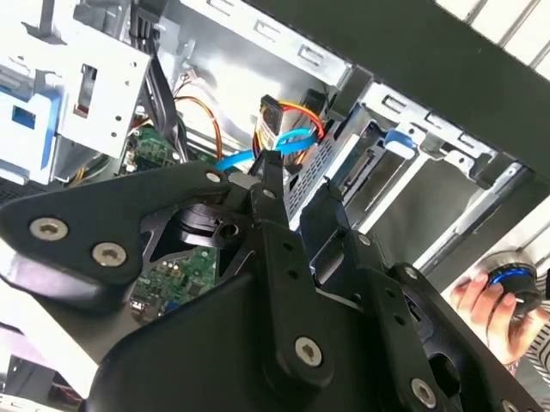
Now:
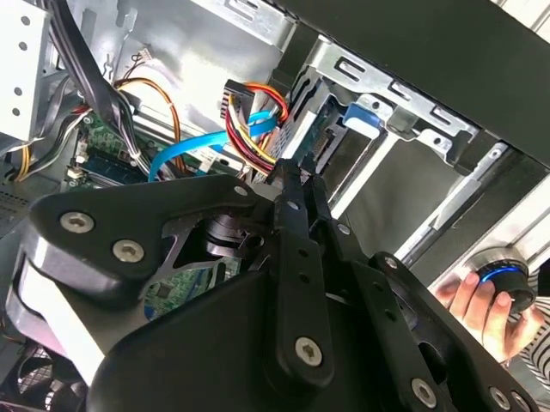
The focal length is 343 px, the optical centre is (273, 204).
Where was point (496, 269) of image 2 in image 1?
[506, 271]
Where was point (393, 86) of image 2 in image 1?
[428, 117]
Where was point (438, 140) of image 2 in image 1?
[462, 159]
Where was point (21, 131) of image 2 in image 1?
[114, 149]
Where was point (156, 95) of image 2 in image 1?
[201, 111]
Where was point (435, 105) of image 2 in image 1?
[462, 132]
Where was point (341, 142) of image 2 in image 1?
[380, 160]
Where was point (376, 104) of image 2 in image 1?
[412, 130]
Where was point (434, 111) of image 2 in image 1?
[461, 137]
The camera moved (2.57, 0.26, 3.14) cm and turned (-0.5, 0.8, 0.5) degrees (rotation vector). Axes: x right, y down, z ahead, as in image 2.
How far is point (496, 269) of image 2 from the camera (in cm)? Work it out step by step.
Same point in image 1: (506, 271)
Lens distortion: small
Without the rotation = (506, 271) rotated by (0.5, -0.8, -0.5) degrees = (499, 265)
Disparity in y = 265 - 269 = -4 px, too small to triangulate
Depth: about 38.5 cm
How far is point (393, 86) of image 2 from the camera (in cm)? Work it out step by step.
Same point in image 1: (428, 117)
Lens distortion: small
Without the rotation = (428, 117) rotated by (0.5, -0.8, -0.5) degrees = (422, 113)
Disparity in x = 422 - 393 = 29 px
Pixels from centre = 422 - 273 = 149 px
Depth = (focal length * move right - pixels from centre * move ahead) / disparity = (343 * 2.57 - 149 * 3.14) / 29 = (881.51 - 467.86) / 29 = 413.65 / 29 = 14.3 cm
